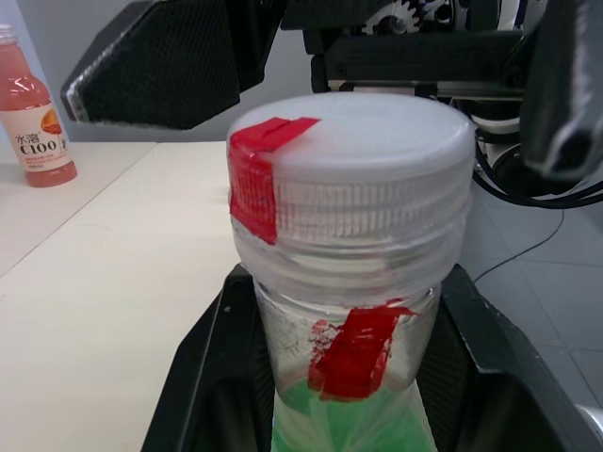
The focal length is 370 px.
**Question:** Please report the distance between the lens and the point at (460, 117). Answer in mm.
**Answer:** Maybe 63 millimeters.

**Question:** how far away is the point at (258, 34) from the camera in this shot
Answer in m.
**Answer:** Approximately 0.096 meters.

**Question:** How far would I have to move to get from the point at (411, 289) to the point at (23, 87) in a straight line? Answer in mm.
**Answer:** It comes to 584 millimeters.

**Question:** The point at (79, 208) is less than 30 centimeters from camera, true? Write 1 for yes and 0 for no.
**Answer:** 0

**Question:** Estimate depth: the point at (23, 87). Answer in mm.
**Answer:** Estimated at 469 millimeters.

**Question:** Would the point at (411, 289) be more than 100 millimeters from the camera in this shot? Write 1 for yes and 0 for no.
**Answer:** 0

